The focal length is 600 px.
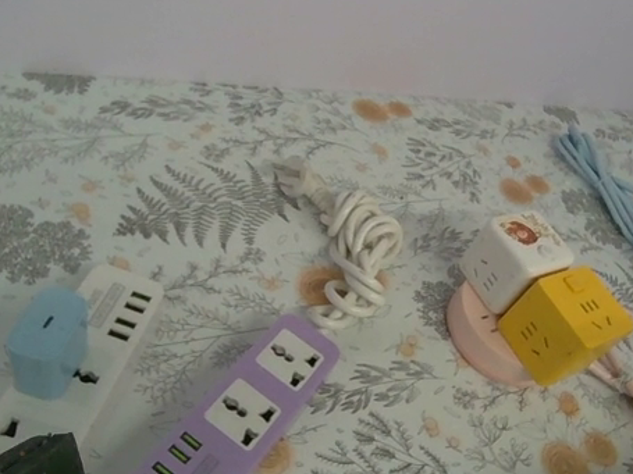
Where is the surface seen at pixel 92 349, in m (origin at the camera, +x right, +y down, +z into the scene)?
(-0.129, 0.065, 0.354)

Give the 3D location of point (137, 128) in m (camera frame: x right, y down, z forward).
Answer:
(-0.156, -0.095, 0.536)

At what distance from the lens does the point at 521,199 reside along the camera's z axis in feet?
2.077

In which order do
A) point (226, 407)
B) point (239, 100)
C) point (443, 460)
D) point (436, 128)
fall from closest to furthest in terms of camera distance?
point (226, 407), point (443, 460), point (239, 100), point (436, 128)

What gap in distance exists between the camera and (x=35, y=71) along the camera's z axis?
21.58 inches

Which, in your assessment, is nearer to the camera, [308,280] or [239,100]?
[308,280]

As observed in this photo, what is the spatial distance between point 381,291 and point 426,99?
34.3cm

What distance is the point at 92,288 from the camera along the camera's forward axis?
38.1cm

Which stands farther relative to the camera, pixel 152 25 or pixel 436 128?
pixel 436 128

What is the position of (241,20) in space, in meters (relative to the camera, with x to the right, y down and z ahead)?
(-0.069, -0.202, 0.569)

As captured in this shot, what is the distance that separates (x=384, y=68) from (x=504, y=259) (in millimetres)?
310

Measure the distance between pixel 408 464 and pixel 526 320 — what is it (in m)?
0.134

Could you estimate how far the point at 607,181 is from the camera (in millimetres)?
668

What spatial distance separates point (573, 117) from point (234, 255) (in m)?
0.550

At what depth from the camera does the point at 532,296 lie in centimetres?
42.1

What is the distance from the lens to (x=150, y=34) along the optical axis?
0.553 meters

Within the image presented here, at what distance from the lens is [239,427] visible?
1.138 feet

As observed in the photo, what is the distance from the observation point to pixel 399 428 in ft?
1.340

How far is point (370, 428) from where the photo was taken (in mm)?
402

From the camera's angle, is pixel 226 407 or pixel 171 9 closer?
pixel 226 407

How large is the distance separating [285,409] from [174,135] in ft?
0.941

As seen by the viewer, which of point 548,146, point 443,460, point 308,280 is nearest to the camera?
point 443,460

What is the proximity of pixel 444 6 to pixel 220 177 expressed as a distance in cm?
30.1
